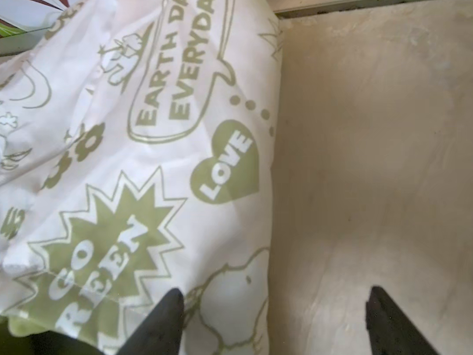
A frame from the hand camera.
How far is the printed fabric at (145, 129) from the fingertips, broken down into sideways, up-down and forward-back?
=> 5.0cm left, 3.9cm up, 4.0cm forward
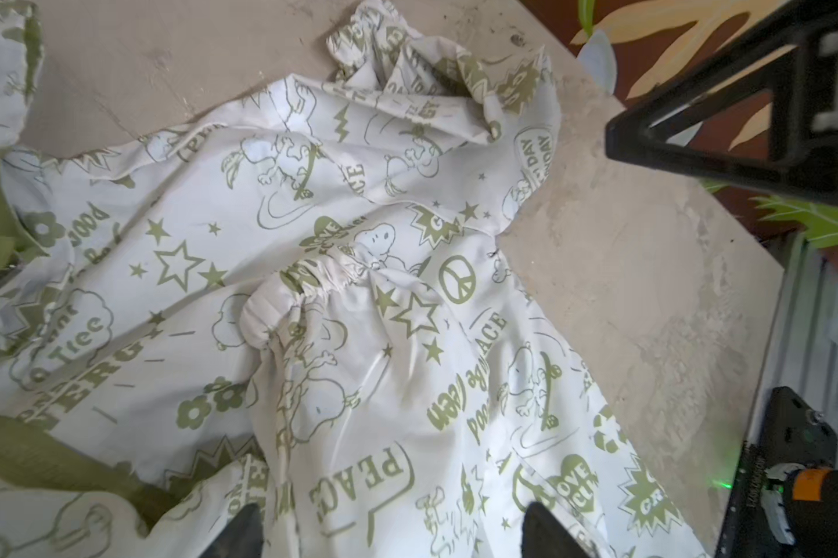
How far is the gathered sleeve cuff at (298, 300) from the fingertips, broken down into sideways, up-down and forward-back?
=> 4.8cm left, 0.1cm up, 11.6cm forward
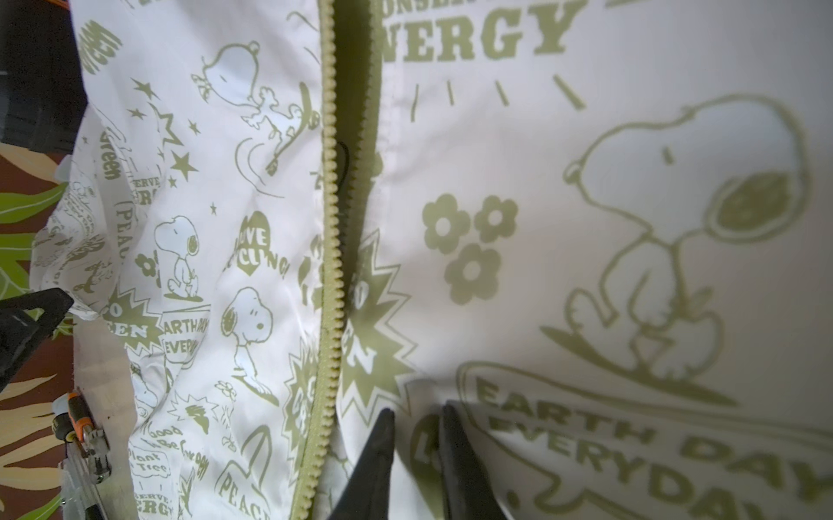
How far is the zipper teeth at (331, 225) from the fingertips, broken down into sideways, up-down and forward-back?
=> 2.8cm left, 5.5cm up, 2.7cm forward
